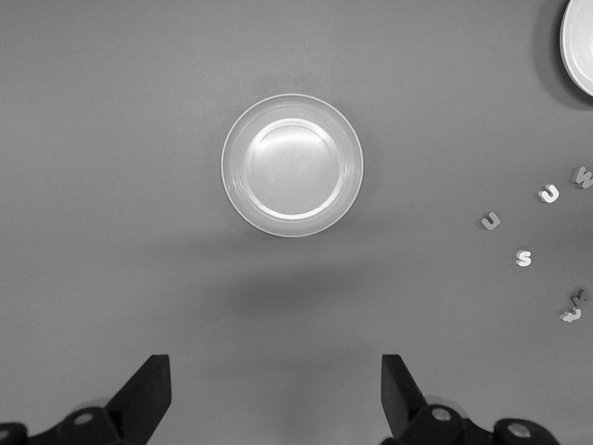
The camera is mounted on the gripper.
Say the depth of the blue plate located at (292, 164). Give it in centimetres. 51.4 cm
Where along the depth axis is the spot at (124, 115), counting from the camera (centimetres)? 49.5 cm
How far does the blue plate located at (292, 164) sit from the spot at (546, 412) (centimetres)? 61.0 cm
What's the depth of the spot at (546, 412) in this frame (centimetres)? 62.0 cm
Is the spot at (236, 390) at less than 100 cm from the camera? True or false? true
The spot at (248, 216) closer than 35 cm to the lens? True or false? false
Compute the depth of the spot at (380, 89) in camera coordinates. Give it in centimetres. 50.8 cm
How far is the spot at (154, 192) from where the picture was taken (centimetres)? 51.6 cm
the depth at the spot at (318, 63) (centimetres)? 49.7 cm
